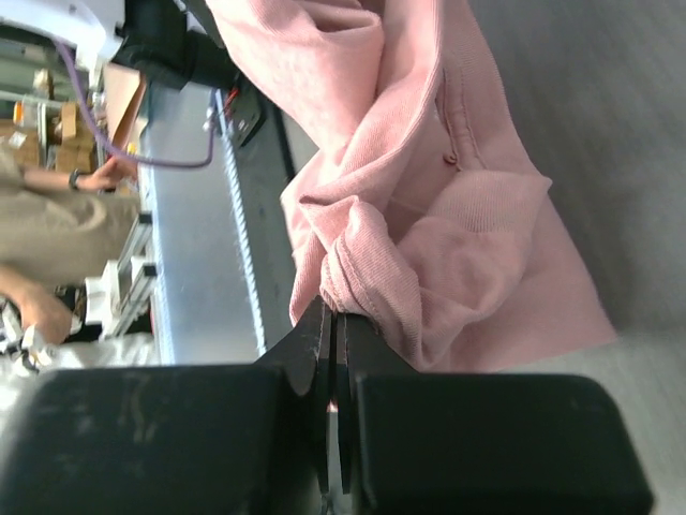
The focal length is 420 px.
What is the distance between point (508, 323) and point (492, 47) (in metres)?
0.173

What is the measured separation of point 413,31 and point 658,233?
0.141 metres

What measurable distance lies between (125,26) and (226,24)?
0.334 metres

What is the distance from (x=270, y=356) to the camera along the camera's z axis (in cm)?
9.1

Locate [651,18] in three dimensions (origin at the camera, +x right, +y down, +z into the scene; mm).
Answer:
(139, -108, 189)

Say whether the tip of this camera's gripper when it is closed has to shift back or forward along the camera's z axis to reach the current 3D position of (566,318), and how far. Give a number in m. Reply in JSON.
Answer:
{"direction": "forward", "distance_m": 0.035}

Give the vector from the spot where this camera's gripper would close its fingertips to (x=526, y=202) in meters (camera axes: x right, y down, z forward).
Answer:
(0.069, -0.038, 0.002)

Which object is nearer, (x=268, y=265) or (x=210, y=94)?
(x=268, y=265)

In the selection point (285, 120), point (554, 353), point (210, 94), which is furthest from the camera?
point (210, 94)

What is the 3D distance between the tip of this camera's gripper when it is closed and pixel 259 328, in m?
0.353

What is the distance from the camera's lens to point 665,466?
18.4 cm

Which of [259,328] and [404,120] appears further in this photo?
[259,328]

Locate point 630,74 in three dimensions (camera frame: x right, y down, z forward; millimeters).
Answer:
(134, -86, 195)

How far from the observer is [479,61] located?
16.5cm

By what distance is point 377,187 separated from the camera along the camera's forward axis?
137 millimetres

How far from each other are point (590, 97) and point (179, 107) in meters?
0.685

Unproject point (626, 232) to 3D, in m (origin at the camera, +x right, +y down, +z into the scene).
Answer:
(0.133, -0.012, 0.196)

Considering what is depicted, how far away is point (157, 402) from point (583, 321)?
0.647ft

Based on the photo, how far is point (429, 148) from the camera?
0.159m

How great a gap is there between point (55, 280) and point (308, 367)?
125.6cm

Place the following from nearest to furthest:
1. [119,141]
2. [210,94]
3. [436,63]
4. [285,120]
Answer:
[436,63] → [285,120] → [210,94] → [119,141]

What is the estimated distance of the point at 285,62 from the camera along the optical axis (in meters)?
0.154

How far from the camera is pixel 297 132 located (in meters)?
0.430

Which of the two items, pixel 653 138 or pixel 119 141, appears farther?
pixel 119 141

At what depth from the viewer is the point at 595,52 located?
0.678 feet

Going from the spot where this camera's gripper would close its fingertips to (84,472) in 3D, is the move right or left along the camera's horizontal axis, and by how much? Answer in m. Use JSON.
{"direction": "left", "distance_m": 0.016}

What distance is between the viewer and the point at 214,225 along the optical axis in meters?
0.593
